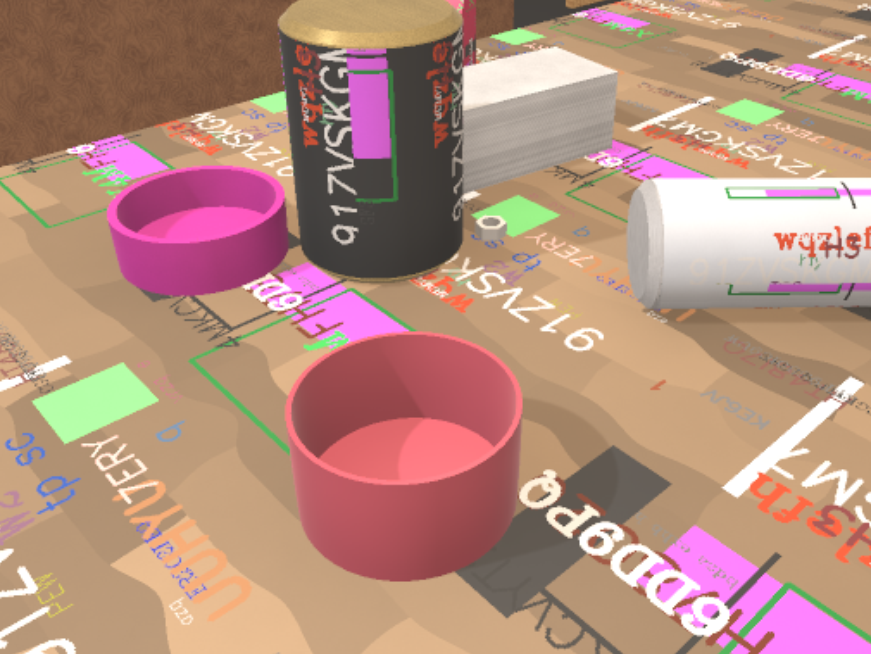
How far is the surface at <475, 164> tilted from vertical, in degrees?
0 degrees

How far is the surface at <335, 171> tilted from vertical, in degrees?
0 degrees

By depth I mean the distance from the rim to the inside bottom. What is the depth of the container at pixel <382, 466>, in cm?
3 centimeters

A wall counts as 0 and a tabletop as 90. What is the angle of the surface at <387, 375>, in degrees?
1 degree

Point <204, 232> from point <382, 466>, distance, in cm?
18 centimeters

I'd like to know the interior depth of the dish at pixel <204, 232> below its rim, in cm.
2 centimeters

